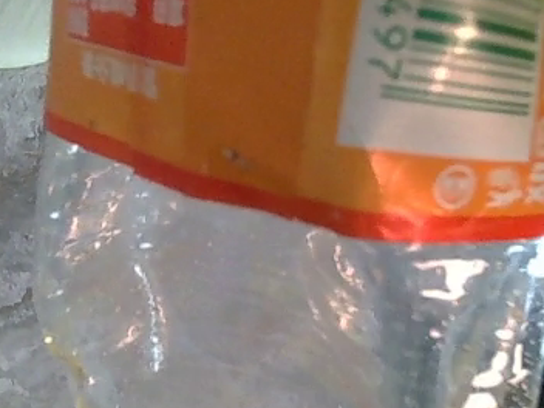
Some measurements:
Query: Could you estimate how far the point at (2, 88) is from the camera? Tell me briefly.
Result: Maybe 38.9cm.
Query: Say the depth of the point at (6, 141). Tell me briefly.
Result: 37.0cm.
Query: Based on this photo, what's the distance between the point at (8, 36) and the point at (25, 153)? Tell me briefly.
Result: ~7.8cm
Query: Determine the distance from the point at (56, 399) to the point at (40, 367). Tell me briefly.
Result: Straight line: 1.8cm.
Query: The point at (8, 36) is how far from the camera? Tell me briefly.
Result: 38.8cm.
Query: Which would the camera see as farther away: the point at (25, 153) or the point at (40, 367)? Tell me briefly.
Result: The point at (25, 153), it's more distant.
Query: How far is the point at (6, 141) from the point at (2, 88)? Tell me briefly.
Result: roughly 4.1cm
